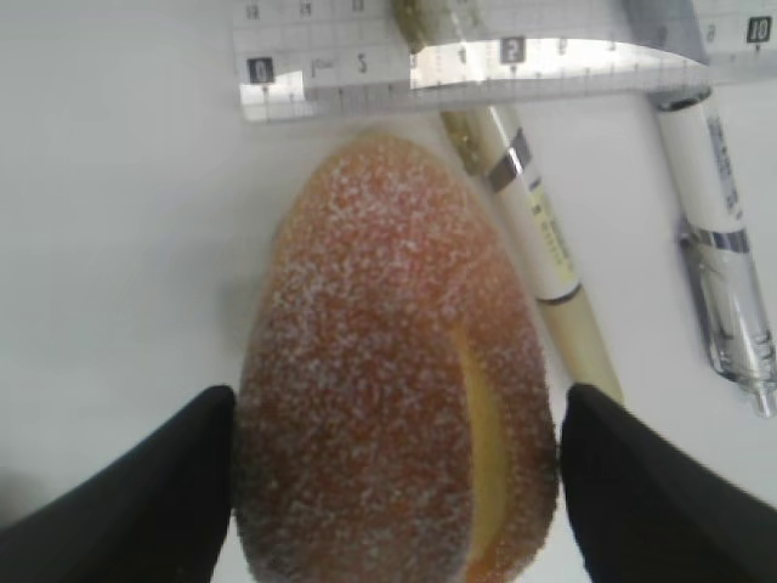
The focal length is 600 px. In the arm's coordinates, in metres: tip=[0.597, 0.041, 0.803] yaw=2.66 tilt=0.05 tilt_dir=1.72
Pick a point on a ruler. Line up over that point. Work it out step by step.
Ruler: pixel (486, 67)
Spot straight below the gripper: (400, 429)
Offset right in the image ≈ 0.017 m
Offset up in the image ≈ 0.067 m
Image right, in the arm's axes = (cos(yaw), sin(yaw)) = (cos(2.66), sin(2.66)) = (-0.886, 0.463)
Image up, in the arm's axes = (-sin(yaw), cos(yaw)) = (-0.463, -0.886)
Move = offset right × image right + offset up × image up = 0.017 × (-0.886, 0.463) + 0.067 × (-0.463, -0.886) = (-0.046, -0.051) m
Target = tip + move = (0.597, 0.041) + (-0.046, -0.051) = (0.551, -0.010) m
Length of the move = √((-0.046)² + (-0.051)²) = 0.069 m
Lined up to begin with (within 0.02 m)? 0.069 ≥ 0.02, so no
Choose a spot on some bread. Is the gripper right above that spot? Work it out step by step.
Bread: pixel (395, 366)
Spot straight below the gripper: (400, 429)
Offset right in the image ≈ -0.002 m
Offset up in the image ≈ 0.027 m
Image right, in the arm's axes = (cos(yaw), sin(yaw)) = (cos(2.66), sin(2.66)) = (-0.886, 0.463)
Image up, in the arm's axes = (-sin(yaw), cos(yaw)) = (-0.463, -0.886)
Move = offset right × image right + offset up × image up = -0.002 × (-0.886, 0.463) + 0.027 × (-0.463, -0.886) = (-0.011, -0.025) m
Target = tip + move = (0.597, 0.041) + (-0.011, -0.025) = (0.586, 0.016) m
Length of the move = √((-0.011)² + (-0.025)²) = 0.027 m
Lined up (within 0.02 m)? 0.027 ≥ 0.02, so no
